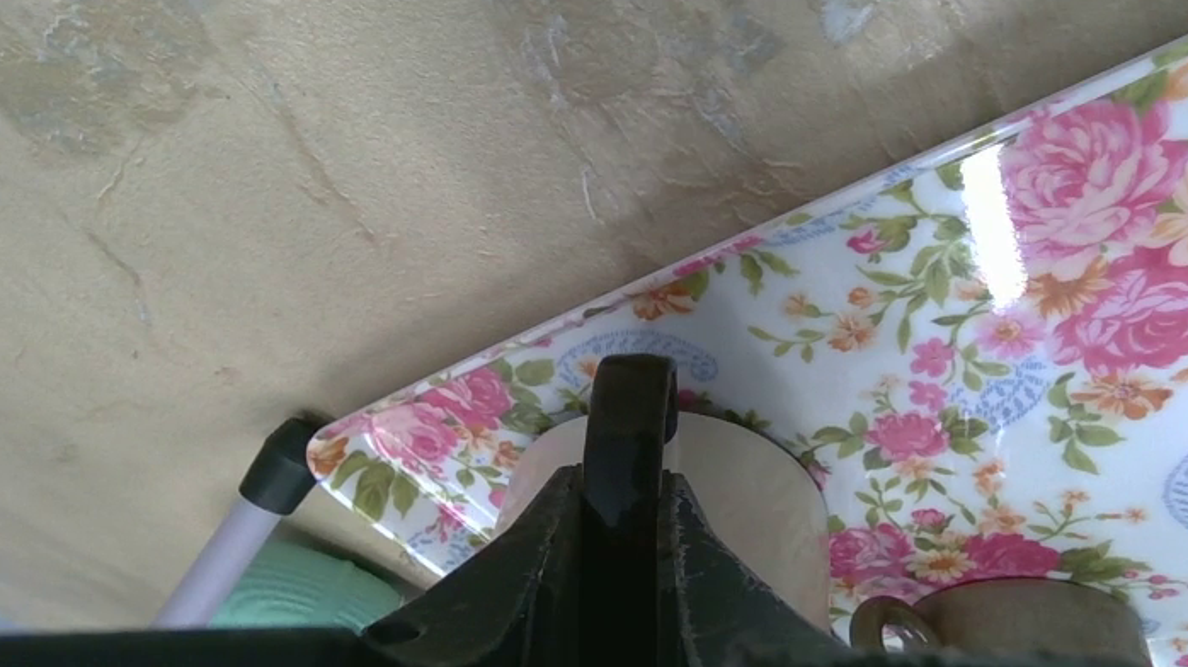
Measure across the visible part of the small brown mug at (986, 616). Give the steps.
Actual size ≈ 7.8 cm
Endpoints: (858, 607), (1140, 627)
Apparent size = √((1140 - 858)² + (627 - 607)²) = 283 px
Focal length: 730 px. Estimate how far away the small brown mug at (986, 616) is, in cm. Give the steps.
Depth = focal length × actual size / apparent size = 730 × 7.8 / 283 = 20.1 cm
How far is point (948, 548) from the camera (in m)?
0.198
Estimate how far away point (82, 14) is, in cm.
14.4
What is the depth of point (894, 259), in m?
0.141
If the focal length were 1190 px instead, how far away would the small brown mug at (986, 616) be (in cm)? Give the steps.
Depth = focal length × actual size / apparent size = 1190 × 7.8 / 283 = 32.8 cm
